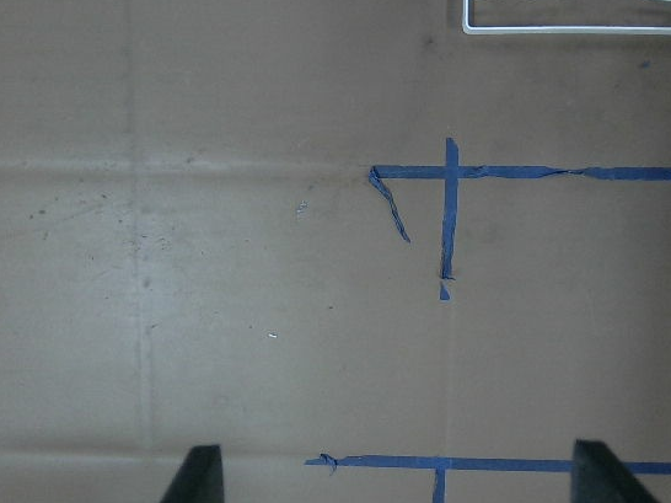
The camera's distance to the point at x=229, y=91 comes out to 0.448 meters.
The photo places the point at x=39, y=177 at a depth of 0.466 meters.
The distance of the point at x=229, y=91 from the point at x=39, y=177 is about 0.169 meters.
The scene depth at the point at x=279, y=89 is 0.446 meters.
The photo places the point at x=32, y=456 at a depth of 0.497 meters.
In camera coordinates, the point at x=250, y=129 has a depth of 0.451 meters.
